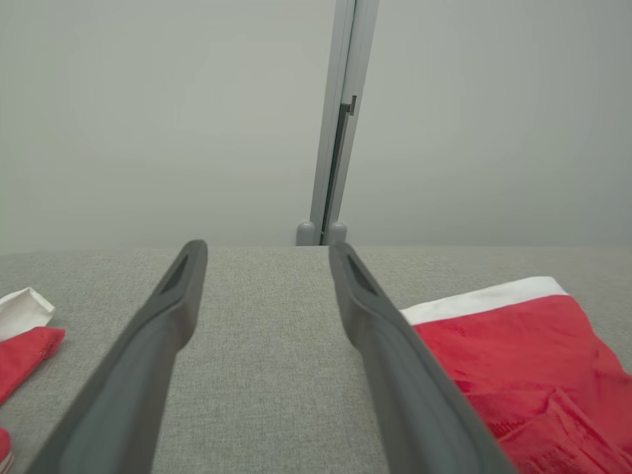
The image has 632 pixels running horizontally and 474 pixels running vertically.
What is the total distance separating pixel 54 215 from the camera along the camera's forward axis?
59.1 cm

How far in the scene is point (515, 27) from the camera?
0.567 m

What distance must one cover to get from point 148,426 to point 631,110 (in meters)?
0.968

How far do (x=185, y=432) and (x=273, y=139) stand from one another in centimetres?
50.9

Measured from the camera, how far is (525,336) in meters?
0.209

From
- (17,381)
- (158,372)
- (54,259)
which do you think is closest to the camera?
(158,372)

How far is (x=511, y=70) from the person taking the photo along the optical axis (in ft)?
1.986

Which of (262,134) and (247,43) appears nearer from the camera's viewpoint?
(247,43)

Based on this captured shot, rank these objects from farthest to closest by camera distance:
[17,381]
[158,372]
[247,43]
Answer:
[247,43] → [17,381] → [158,372]

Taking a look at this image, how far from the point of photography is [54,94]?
1.591 feet

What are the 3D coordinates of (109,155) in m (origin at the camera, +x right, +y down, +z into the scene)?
(-0.385, -0.153, 0.554)

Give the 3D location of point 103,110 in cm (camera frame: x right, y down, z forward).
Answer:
(-37.2, -22.2, 51.3)

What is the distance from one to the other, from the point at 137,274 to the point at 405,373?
1.060 feet

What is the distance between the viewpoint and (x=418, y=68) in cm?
57.6

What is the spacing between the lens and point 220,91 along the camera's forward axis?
535 millimetres

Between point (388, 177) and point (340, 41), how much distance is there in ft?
0.891

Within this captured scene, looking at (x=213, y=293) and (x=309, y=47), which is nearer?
(x=213, y=293)

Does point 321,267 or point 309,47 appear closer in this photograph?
point 321,267

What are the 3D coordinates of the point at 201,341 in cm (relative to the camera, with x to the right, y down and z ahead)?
(-8.9, 8.2, 24.4)

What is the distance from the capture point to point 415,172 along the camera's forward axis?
0.683 m

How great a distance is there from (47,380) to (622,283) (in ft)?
1.876

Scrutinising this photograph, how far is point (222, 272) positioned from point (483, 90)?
0.583 metres

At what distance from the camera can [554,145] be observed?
70.1 centimetres
